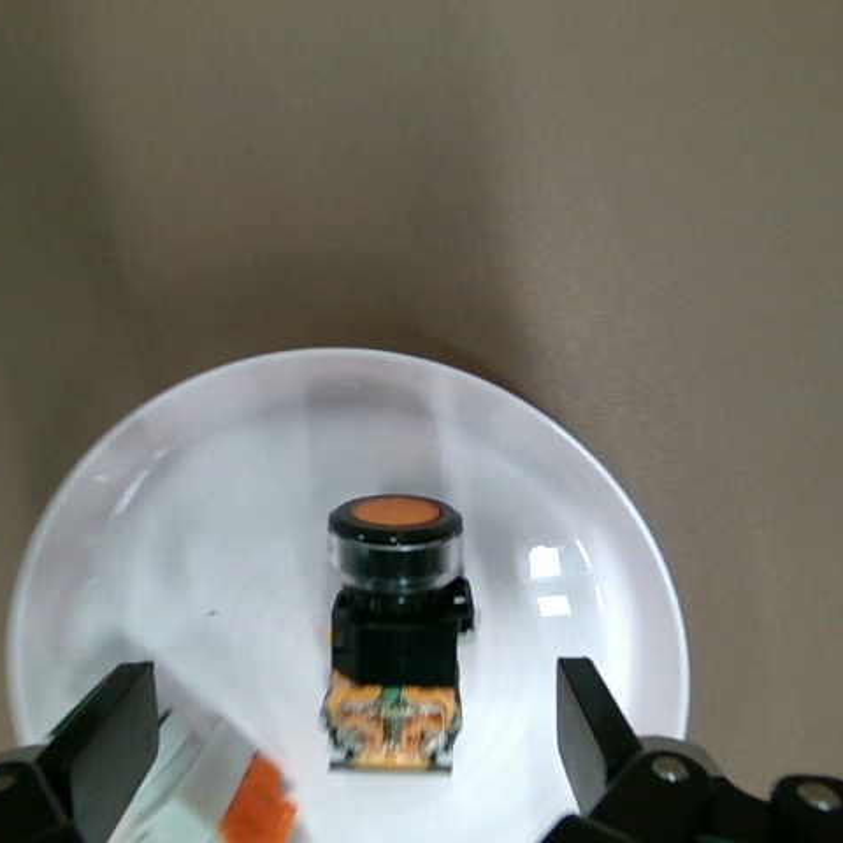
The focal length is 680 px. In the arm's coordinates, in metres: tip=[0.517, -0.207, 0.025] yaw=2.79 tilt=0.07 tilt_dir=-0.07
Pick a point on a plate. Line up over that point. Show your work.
Plate: at (571, 510)
Spot straight below the gripper: (358, 662)
Error right in the picture ≈ 0.056 m
Error up in the picture ≈ 0.033 m
Picture right, in the arm's axes = (cos(yaw), sin(yaw)) = (cos(2.79), sin(2.79)) = (-0.939, 0.344)
Picture up, in the arm's axes = (-sin(yaw), cos(yaw)) = (-0.344, -0.939)
Move = error right * picture right + error up * picture up = 0.056 * (-0.939, 0.344) + 0.033 * (-0.344, -0.939) = (-0.064, -0.012) m
Target = tip + move = (0.517, -0.207) + (-0.064, -0.012) = (0.453, -0.219) m
Length of the move = sqrt((-0.064)^2 + (-0.012)^2) = 0.065 m
Lined up before the move (within 0.02 m)? 0.065 >= 0.02, so no
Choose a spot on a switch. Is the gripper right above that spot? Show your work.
Switch: at (394, 606)
Spot straight below the gripper: (358, 662)
Error right in the picture ≈ 0.009 m
Error up in the picture ≈ 0.015 m
Picture right, in the arm's axes = (cos(yaw), sin(yaw)) = (cos(2.79), sin(2.79)) = (-0.939, 0.344)
Picture up, in the arm's axes = (-sin(yaw), cos(yaw)) = (-0.344, -0.939)
Move = error right * picture right + error up * picture up = 0.009 * (-0.939, 0.344) + 0.015 * (-0.344, -0.939) = (-0.014, -0.011) m
Target = tip + move = (0.517, -0.207) + (-0.014, -0.011) = (0.503, -0.218) m
Length of the move = sqrt((-0.014)^2 + (-0.011)^2) = 0.018 m
Lined up (within 0.02 m)? 0.018 < 0.02, so yes
